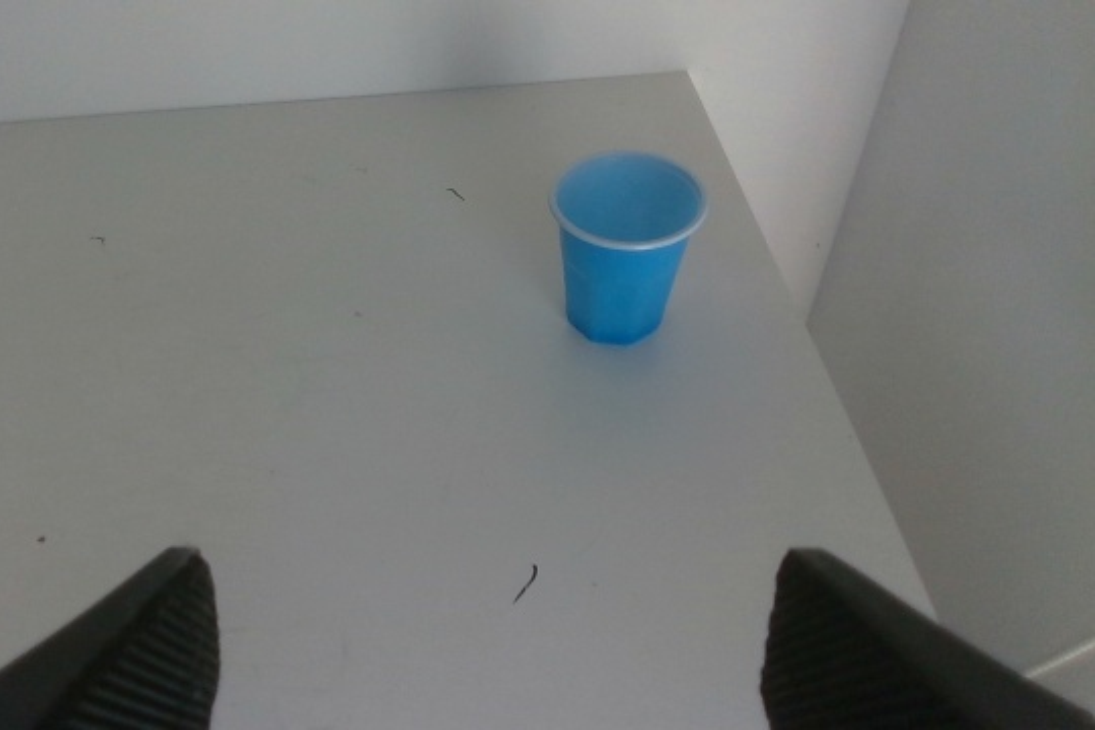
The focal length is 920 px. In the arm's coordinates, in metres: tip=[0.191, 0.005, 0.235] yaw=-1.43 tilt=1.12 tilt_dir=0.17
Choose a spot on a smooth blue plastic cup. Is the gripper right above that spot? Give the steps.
Smooth blue plastic cup: pixel (629, 203)
Where the gripper would land: below the image
Offset right in the image: about 0.072 m
Offset up in the image: about 0.319 m
Image right, in the arm's axes = (cos(yaw), sin(yaw)) = (cos(-1.43), sin(-1.43)) = (0.140, -0.990)
Image up, in the arm's axes = (-sin(yaw), cos(yaw)) = (0.990, 0.140)
Move = offset right * image right + offset up * image up = 0.072 * (0.140, -0.990) + 0.319 * (0.990, 0.140) = (0.326, -0.027) m
Goal = tip + move = (0.191, 0.005) + (0.326, -0.027) = (0.517, -0.022) m
Length of the move = sqrt(0.326^2 + (-0.027)^2) = 0.327 m
Lined up (within 0.02 m)? 0.327 >= 0.02, so no
